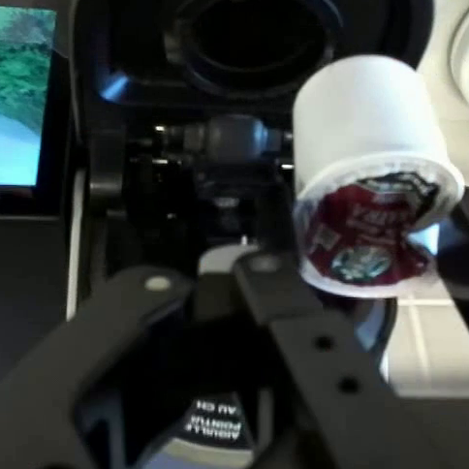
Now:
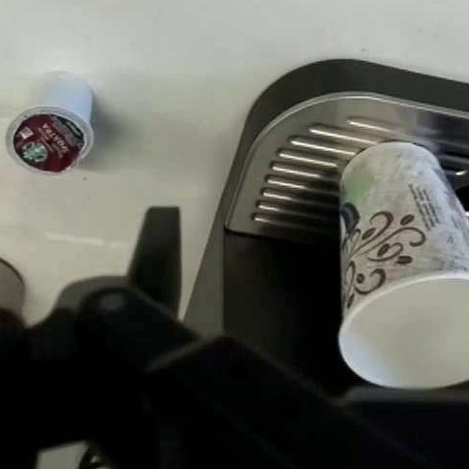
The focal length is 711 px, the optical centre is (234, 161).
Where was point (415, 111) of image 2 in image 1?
out of view
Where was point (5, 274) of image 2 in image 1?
out of view
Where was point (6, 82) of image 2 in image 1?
out of view
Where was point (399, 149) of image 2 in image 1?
out of view
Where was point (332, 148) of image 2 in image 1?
out of view
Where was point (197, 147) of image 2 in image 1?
out of view
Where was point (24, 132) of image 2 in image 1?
out of view
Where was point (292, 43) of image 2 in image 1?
out of view
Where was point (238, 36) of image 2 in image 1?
out of view
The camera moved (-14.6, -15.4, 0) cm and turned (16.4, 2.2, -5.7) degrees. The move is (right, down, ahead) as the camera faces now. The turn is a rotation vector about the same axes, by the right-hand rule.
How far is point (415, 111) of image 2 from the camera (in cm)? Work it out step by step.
In image 1: out of view, so can't triangulate
Depth by eye ≈ 39.8 cm
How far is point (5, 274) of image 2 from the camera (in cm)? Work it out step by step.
In image 1: out of view, so can't triangulate
Depth by eye ≈ 51.8 cm
